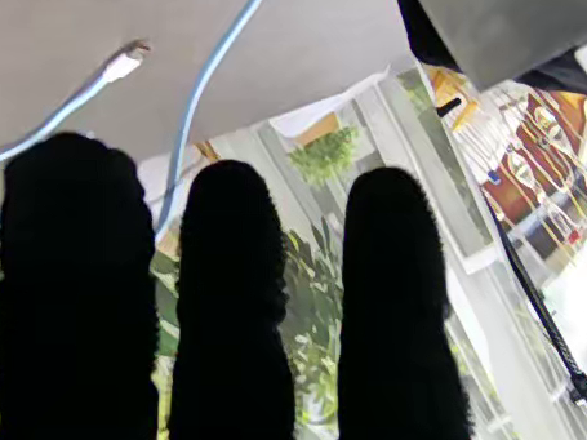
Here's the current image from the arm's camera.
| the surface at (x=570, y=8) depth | 0.11 m |
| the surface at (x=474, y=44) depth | 0.12 m |
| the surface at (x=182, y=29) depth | 0.32 m |
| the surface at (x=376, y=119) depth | 1.03 m |
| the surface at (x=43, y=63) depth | 0.26 m |
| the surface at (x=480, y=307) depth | 1.12 m |
